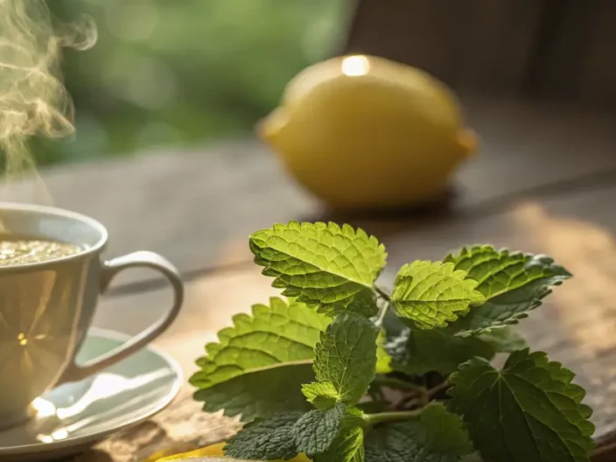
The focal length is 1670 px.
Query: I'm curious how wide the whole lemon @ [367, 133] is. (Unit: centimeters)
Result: Around 7.7 centimeters across.
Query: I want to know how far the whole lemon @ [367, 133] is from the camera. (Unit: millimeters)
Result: Looks like 846 millimeters.
